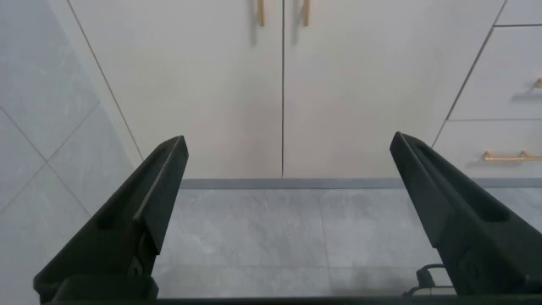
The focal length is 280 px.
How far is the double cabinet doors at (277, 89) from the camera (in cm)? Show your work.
Real size: about 72.2 cm
Endpoints: (112, 89), (459, 89)
Size in pixels = 459 - 112 = 347 px
Distance = focal length * real size / size in pixels = 280 * 72.2 / 347 = 58.3 cm
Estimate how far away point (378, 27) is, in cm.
48.2
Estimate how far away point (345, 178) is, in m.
0.78
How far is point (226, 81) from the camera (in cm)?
55.6
